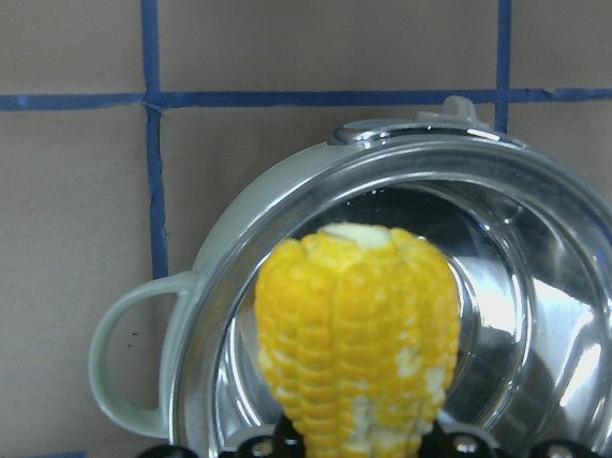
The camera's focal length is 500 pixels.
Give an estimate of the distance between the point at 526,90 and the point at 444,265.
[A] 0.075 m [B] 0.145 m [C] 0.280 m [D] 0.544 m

C

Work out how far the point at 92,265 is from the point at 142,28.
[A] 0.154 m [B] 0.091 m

A

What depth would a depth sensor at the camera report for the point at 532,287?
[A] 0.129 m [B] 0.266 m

B

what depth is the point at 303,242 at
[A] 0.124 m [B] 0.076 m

A

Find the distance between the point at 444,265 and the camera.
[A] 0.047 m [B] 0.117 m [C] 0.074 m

B

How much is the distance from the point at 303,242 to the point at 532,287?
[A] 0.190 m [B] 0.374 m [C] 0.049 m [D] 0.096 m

A

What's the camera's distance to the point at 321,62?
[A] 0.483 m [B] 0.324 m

B

